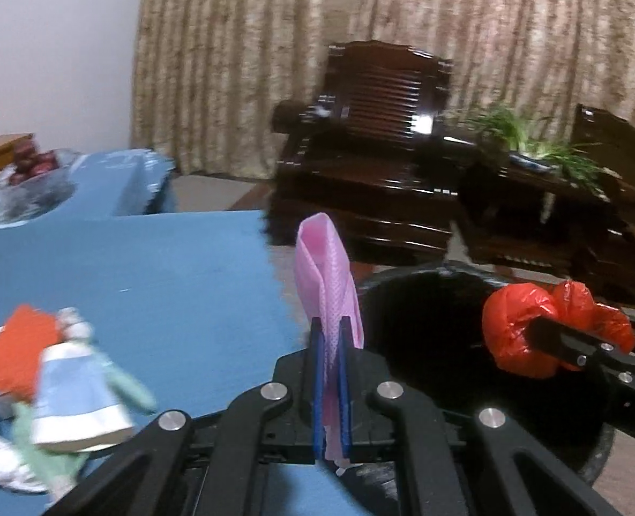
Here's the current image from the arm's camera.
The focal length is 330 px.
relative depth point (504, 238) wrt point (115, 357) (m): 1.18
relative depth point (216, 14) wrt point (480, 14) (m): 0.33
range point (504, 238) to point (216, 14) (m): 2.26
point (115, 357) to point (506, 25) dist (m): 2.22
measured distance point (358, 46) to point (579, 207) (m): 1.53
